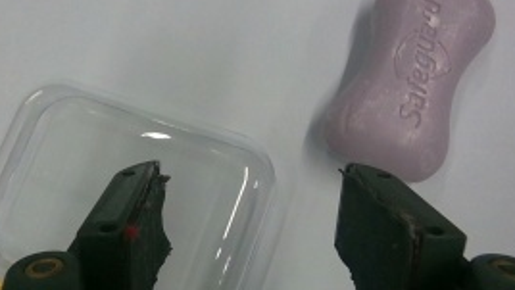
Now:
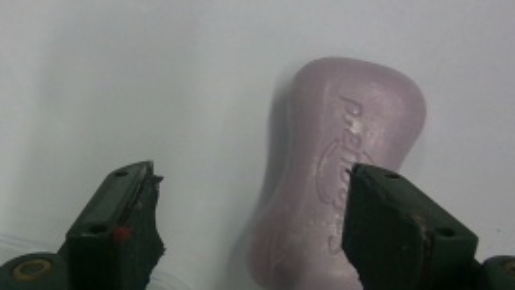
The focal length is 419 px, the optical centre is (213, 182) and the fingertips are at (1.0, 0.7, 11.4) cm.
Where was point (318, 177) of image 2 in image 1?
[396, 59]
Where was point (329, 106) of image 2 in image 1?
[412, 4]
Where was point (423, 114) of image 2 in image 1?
[493, 21]
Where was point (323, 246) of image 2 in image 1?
[395, 111]
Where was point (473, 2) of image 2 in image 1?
out of view
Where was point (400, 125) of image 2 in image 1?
[473, 24]
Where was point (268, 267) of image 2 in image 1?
[345, 128]
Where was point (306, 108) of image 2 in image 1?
[390, 7]
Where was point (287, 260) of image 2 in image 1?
[363, 121]
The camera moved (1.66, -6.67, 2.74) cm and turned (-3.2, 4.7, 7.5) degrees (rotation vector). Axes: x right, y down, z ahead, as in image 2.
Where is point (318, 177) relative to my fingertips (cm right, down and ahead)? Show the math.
Same point in image 1: (396, 59)
Lens distortion: small
Corrected for the turn = (396, 59) rotated by (3.2, -4.7, -7.5) degrees = (341, 17)
Parallax in y = 17 - 177 = -160 px
Pixels from centre = 17 - 182 = -165 px
Depth = (focal length * move down - pixels from centre * move ahead) / parallax = (419 * (-6.67) - (-165) * 2.74) / (-160) = (-2794.73 - (-452.1)) / (-160) = -2342.63 / (-160) = 14.6 cm
Right of the camera = (x - centre x) * depth / focal length = (318 - 213) * 14.6 / 419 = 3.7 cm
Down from the camera = (y - centre y) * depth / focal length = (177 - 182) * 14.6 / 419 = -0.2 cm
From the fingertips = (right, down, depth) - fingertips = (3.7, -0.2, 14.6) - (1.0, 0.7, 11.4) = (2.7, -0.9, 3.2) cm
Would the fingertips close on that exact spot? no
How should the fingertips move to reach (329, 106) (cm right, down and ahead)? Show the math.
Same point in image 1: (412, 4)
Lens distortion: small
Corrected for the turn = (412, 4) rotated by (3.2, -4.7, -7.5) degrees = (350, -40)
Parallax in y = -40 - 106 = -146 px
Pixels from centre = -40 - 182 = -222 px
Depth = (focal length * move down - pixels from centre * move ahead) / parallax = (419 * (-6.67) - (-222) * 2.74) / (-146) = (-2794.73 - (-608.28)) / (-146) = -2186.45 / (-146) = 15.0 cm
Right of the camera = (x - centre x) * depth / focal length = (329 - 213) * 15.0 / 419 = 4.2 cm
Down from the camera = (y - centre y) * depth / focal length = (106 - 182) * 15.0 / 419 = -2.7 cm
From the fingertips = (right, down, depth) - fingertips = (4.2, -2.7, 15.0) - (1.0, 0.7, 11.4) = (3.2, -3.4, 3.6) cm
Would the fingertips close on that exact spot? no
